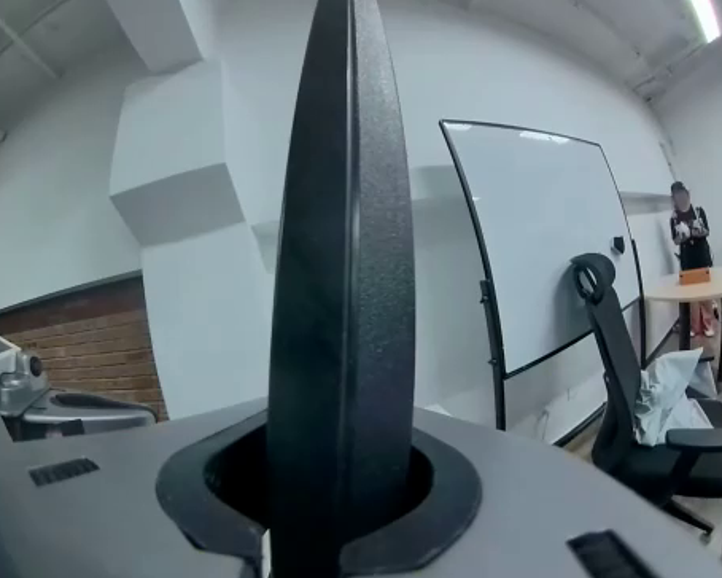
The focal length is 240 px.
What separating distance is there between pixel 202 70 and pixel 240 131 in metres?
0.22

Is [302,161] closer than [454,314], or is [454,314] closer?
[302,161]

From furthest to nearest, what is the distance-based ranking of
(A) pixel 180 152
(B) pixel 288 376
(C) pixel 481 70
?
(C) pixel 481 70, (A) pixel 180 152, (B) pixel 288 376

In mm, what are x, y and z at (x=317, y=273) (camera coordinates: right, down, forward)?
(-12, -4, 64)

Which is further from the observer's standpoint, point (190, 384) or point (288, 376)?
point (190, 384)

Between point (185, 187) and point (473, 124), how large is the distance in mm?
887

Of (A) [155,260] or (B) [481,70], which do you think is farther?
(B) [481,70]

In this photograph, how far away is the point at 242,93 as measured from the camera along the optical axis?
0.61 metres

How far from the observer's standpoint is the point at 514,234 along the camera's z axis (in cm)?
67.9

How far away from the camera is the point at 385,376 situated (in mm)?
63

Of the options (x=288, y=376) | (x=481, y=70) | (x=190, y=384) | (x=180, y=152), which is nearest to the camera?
(x=288, y=376)

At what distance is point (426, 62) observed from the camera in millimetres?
812

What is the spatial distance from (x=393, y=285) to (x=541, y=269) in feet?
2.85

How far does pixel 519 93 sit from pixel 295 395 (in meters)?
1.65

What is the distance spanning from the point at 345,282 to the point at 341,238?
0.041ft

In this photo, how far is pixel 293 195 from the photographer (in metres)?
0.07

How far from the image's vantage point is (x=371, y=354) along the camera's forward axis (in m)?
0.06

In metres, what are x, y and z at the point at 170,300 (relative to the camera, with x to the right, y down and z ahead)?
(-0.555, 0.040, 0.582)

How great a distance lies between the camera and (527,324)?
2.272ft

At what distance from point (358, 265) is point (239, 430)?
0.07 m

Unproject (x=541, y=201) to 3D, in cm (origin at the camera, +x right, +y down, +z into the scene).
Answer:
(63.1, -29.0, 71.0)

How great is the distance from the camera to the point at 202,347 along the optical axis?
0.61 metres

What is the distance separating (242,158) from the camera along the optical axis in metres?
0.63
